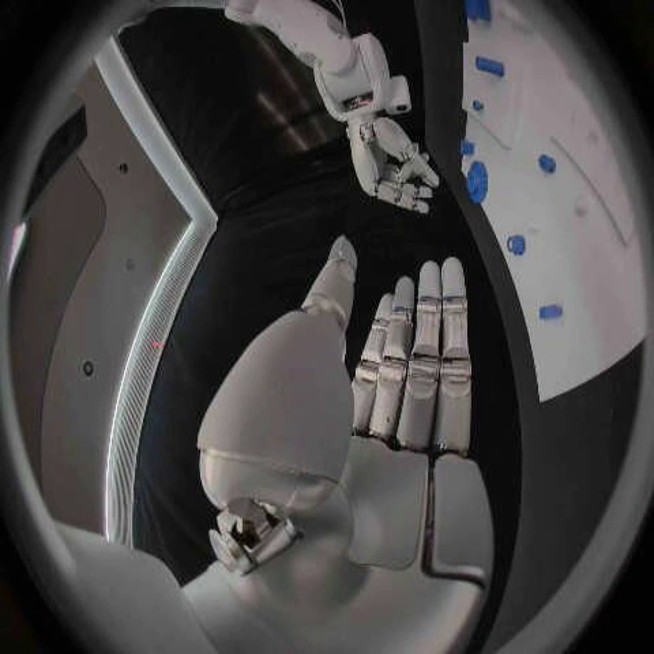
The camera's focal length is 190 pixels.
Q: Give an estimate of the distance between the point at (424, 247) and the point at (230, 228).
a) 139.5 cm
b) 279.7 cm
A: a
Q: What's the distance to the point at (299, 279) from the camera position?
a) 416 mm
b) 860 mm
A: b
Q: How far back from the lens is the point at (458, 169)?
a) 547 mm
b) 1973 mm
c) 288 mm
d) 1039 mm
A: c
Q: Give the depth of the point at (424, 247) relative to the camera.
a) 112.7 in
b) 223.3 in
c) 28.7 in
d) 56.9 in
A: c
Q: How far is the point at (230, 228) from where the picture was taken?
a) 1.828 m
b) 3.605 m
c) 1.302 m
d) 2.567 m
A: c
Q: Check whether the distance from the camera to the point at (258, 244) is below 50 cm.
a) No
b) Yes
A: a
